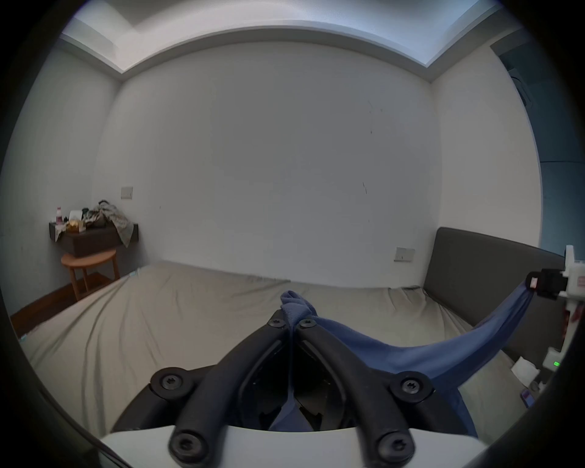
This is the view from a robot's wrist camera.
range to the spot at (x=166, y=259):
1050 millimetres
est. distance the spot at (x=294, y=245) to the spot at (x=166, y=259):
944 millimetres
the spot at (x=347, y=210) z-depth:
1003 millimetres
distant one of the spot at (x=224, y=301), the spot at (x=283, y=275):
The spot at (x=283, y=275)
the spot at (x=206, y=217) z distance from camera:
1008 millimetres
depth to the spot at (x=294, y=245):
1032 millimetres
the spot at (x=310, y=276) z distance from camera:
1061 millimetres
